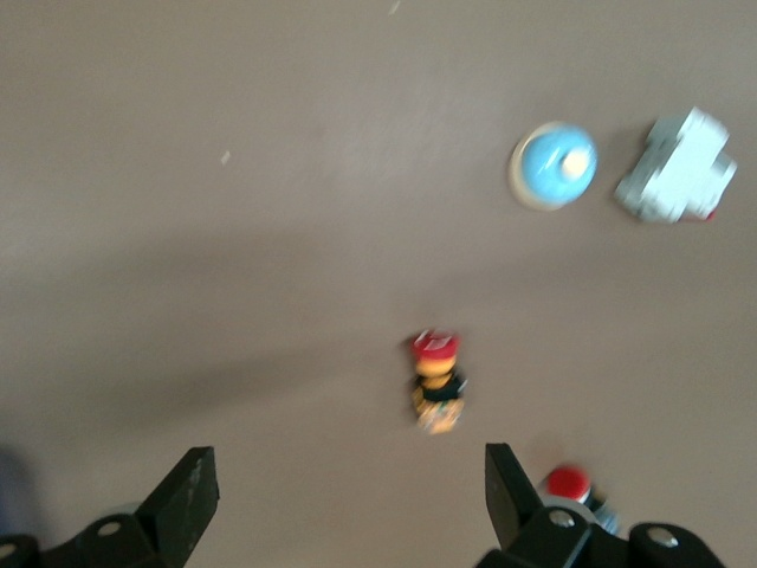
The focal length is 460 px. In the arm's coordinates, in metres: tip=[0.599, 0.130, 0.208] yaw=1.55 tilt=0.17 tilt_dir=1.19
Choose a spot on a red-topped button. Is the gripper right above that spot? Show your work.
Red-topped button: pixel (568, 482)
Spot straight below the gripper: (323, 314)
Error right in the image ≈ 0.218 m
Error up in the image ≈ -0.165 m
Image right, in the arm's axes = (cos(yaw), sin(yaw)) = (cos(1.55), sin(1.55)) = (0.021, 1.000)
Image up, in the arm's axes = (-sin(yaw), cos(yaw)) = (-1.000, 0.021)
Move = error right * image right + error up * image up = 0.218 * (0.021, 1.000) + (-0.165) * (-1.000, 0.021) = (0.170, 0.215) m
Goal = tip + move = (0.599, 0.130) + (0.170, 0.215) = (0.769, 0.345) m
Length of the move = sqrt(0.170^2 + 0.215^2) = 0.274 m
Lined up (within 0.02 m)? 0.274 >= 0.02, so no
